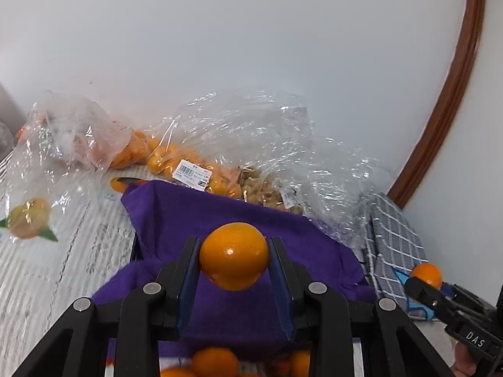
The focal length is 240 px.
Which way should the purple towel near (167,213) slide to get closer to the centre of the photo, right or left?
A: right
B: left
A

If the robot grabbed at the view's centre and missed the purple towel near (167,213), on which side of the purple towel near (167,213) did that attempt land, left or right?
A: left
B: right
B

